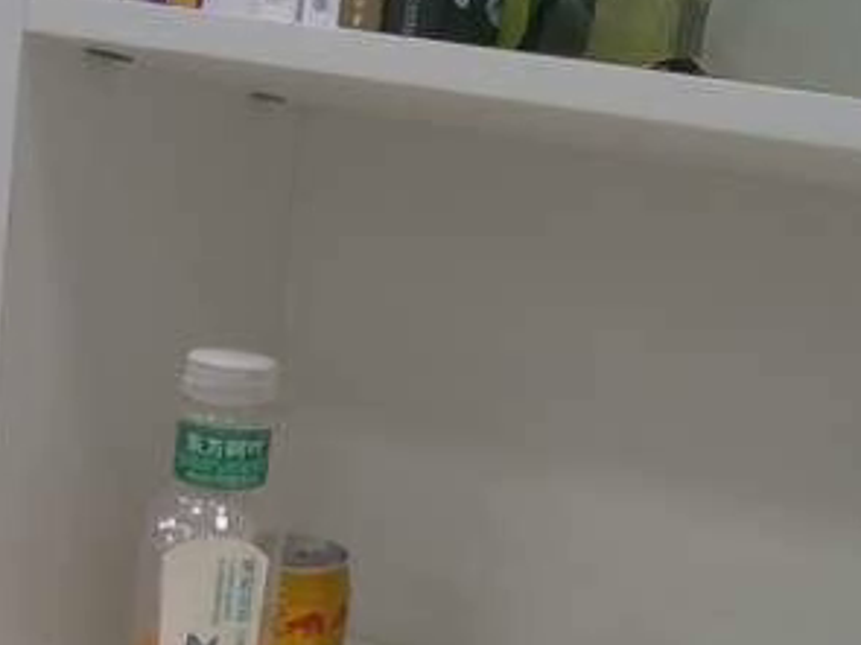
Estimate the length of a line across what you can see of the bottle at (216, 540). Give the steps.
Physical size ≈ 5.2 cm
Opposite edges: (147, 535), (270, 544)
Size in pixels = √((270 - 147)² + (544 - 535)²) = 123 px
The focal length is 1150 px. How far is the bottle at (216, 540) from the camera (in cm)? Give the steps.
Depth = focal length × physical size / size in pixels = 1150 × 5.2 / 123 = 48.6 cm
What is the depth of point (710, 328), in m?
0.660
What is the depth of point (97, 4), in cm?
46.9
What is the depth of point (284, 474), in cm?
73.9
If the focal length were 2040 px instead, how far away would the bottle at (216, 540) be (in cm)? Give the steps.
Depth = focal length × physical size / size in pixels = 2040 × 5.2 / 123 = 86.2 cm
